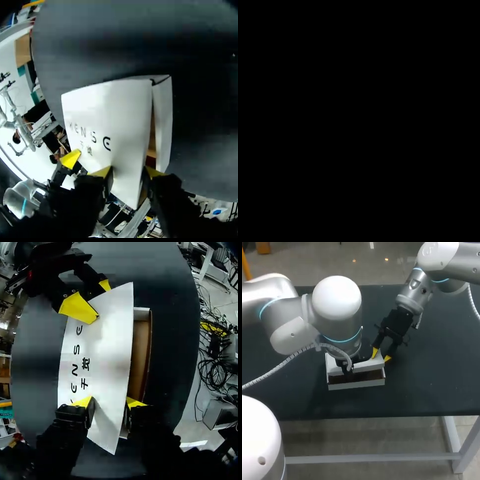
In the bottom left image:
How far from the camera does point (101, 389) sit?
0.315 feet

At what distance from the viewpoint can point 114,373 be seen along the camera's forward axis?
0.293ft

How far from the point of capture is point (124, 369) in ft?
0.277

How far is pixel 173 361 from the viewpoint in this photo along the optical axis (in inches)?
6.16

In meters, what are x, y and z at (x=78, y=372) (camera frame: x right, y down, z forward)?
(-0.051, 0.014, 0.124)

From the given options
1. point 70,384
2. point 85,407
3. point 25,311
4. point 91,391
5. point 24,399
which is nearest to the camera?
point 85,407

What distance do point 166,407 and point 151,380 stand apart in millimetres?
57

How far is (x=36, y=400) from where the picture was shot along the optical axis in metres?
0.237

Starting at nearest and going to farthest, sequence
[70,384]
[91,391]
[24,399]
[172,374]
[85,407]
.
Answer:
[85,407]
[91,391]
[70,384]
[172,374]
[24,399]

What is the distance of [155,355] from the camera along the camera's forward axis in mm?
164

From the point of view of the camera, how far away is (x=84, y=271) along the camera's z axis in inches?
3.71

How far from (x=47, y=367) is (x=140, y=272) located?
0.328 meters

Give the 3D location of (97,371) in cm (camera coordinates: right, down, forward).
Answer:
(-2.1, 1.1, 10.5)

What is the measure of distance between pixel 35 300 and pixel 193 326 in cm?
52.8

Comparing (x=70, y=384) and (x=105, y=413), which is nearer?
(x=105, y=413)

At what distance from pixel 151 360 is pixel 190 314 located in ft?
0.391

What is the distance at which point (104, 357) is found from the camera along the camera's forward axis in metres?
0.102

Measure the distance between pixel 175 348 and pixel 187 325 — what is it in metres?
0.053

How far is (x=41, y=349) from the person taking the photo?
0.771 feet

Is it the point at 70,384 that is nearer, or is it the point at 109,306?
the point at 109,306

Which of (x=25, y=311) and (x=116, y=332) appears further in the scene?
(x=25, y=311)

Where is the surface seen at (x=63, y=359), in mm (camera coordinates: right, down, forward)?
(-85, -2, 146)

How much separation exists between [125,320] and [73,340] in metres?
0.084
